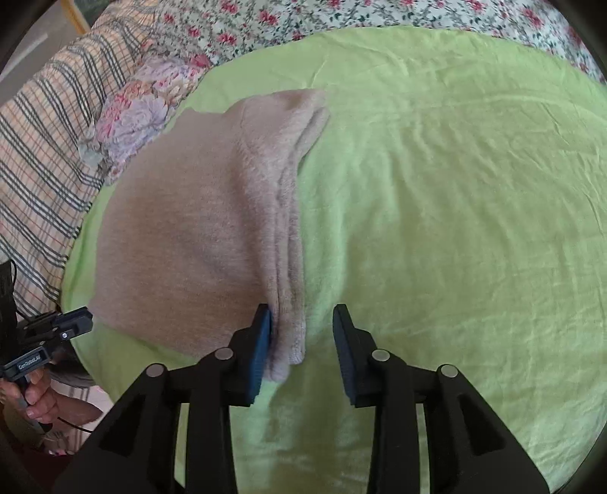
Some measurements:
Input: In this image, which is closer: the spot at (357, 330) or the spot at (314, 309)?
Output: spot at (357, 330)
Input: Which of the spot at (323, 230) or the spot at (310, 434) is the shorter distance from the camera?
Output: spot at (310, 434)
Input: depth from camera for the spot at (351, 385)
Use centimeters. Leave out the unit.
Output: 7.2
